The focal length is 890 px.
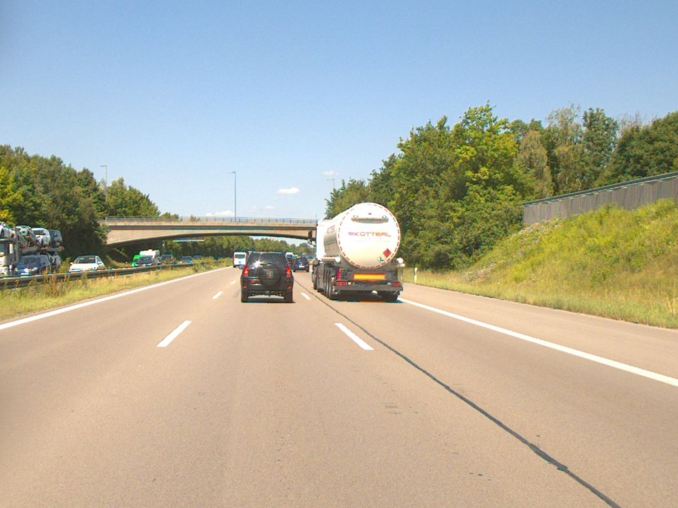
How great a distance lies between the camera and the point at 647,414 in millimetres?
9228

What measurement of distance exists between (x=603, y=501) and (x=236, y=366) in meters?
7.22

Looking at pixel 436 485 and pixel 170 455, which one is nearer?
pixel 436 485

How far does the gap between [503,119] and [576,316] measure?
44574 millimetres

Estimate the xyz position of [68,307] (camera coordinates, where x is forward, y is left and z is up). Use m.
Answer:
(24.64, 7.57, -1.44)

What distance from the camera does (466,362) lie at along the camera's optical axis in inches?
536

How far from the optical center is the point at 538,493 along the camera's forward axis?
235 inches

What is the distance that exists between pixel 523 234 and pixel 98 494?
54.6 meters

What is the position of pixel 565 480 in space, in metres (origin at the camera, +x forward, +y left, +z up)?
(6.41, -1.59, -1.52)

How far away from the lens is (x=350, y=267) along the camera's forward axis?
1253 inches

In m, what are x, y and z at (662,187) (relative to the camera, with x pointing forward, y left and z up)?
(43.34, -15.27, 3.01)

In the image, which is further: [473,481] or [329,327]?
[329,327]

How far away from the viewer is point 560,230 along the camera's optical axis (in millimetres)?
52030

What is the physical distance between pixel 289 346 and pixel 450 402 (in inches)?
238

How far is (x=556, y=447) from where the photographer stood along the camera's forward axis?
299 inches

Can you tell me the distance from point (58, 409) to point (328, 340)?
8.37 meters

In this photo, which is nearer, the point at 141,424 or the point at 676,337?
the point at 141,424

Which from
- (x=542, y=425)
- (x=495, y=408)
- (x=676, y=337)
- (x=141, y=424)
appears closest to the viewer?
(x=141, y=424)

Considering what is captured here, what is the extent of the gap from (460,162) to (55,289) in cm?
4314

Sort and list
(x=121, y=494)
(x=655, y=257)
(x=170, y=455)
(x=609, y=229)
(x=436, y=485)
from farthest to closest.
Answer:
(x=609, y=229)
(x=655, y=257)
(x=170, y=455)
(x=436, y=485)
(x=121, y=494)

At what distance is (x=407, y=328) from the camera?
1984 centimetres

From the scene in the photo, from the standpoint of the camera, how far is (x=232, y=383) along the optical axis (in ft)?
35.1

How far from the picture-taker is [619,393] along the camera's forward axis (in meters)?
10.7
